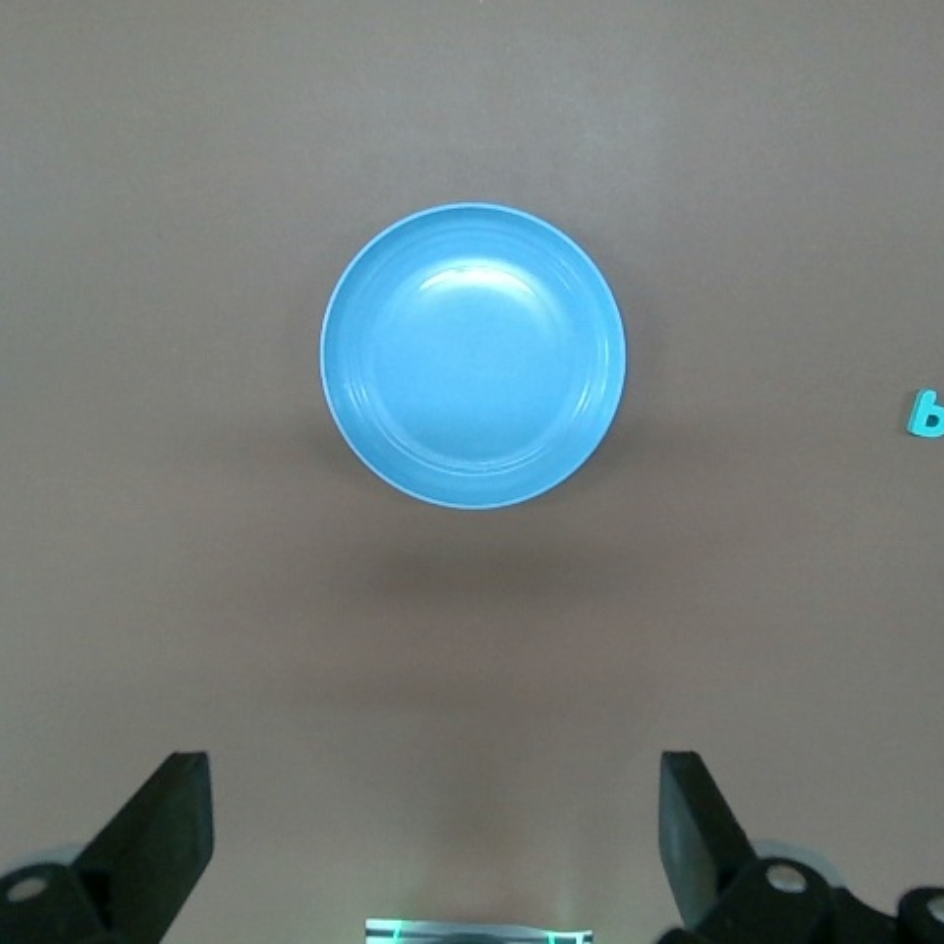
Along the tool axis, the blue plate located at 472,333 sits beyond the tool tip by 14.0in.
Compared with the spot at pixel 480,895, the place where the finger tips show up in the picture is higher.
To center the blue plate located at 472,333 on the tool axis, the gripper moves 0.0in to the right and 5.1in up.
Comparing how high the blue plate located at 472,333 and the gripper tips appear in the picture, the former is higher.
